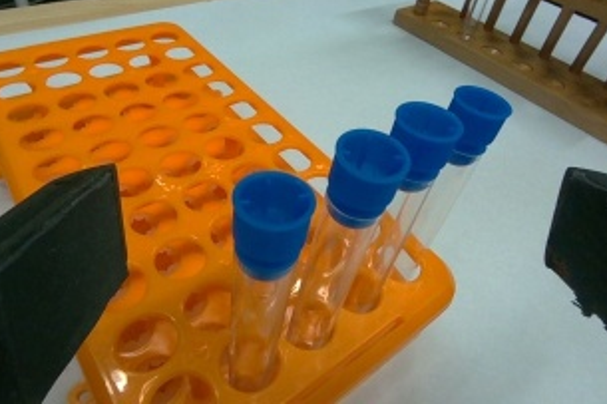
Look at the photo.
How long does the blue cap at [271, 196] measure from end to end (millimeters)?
21
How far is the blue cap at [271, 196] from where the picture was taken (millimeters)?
88
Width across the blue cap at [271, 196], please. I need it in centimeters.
1.4
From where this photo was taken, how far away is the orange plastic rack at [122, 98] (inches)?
8.8
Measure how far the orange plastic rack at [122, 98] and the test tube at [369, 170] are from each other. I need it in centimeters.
17.0
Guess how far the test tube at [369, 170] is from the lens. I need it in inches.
3.8
